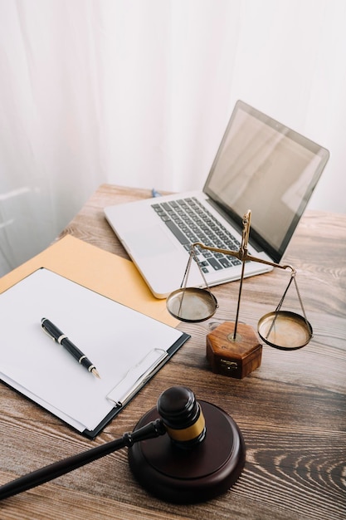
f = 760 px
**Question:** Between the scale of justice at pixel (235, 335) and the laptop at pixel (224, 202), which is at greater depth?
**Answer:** The laptop

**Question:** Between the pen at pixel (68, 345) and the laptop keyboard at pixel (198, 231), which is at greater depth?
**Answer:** The laptop keyboard

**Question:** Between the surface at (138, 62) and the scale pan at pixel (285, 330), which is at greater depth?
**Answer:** The surface at (138, 62)

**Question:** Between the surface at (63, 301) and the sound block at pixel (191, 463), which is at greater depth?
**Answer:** The surface at (63, 301)

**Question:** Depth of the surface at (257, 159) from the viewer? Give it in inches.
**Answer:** 44.3 in

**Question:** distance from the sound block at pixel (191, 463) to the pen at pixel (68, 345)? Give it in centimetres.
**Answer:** 21.8 cm

